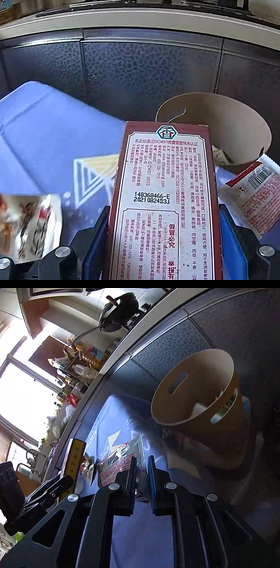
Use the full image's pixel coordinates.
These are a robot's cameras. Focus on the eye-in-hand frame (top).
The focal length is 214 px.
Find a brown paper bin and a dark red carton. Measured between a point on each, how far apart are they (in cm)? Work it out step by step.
Brown paper bin: pixel (236, 127), depth: about 44.0 cm
Dark red carton: pixel (165, 215), depth: about 10.4 cm
Offset across the image: about 18.0 cm
Depth offset = 44.0 - 10.4 = 33.6 cm
Straight-line distance = sqrt(offset across the image^2 + depth offset^2) = sqrt(18.0^2 + 33.6^2) = 38.1 cm
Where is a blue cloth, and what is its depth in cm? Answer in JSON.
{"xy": [37, 138], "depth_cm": 26.3}
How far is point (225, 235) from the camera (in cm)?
9.5
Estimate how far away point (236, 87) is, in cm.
49.9
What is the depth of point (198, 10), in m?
0.433
